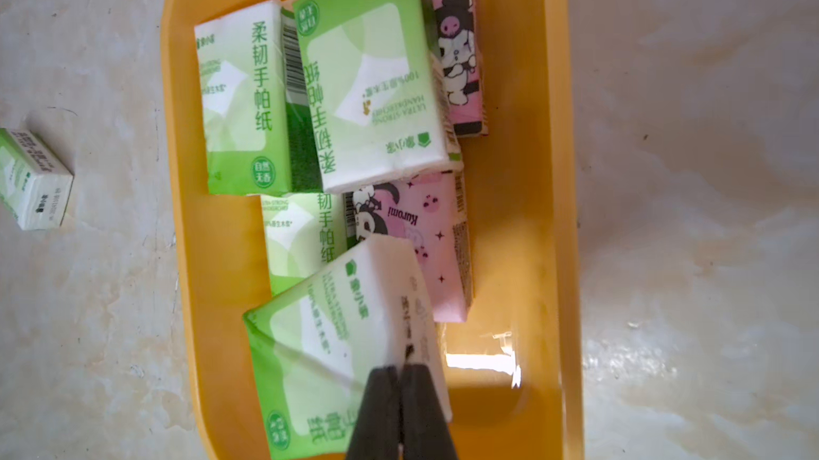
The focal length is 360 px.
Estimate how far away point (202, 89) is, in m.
0.164
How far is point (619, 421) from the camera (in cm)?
15.9
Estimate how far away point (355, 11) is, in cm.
13.0
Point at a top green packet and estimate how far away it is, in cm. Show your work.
Location: (366, 18)
Endpoints: (304, 80), (436, 55)
Apparent size = sqrt((436 - 304)**2 + (80 - 55)**2) = 134 px
Physical size ~ 5.2 cm
Distance from the camera = focal length * physical size / apparent size = 360 * 5.2 / 134 = 14.0 cm
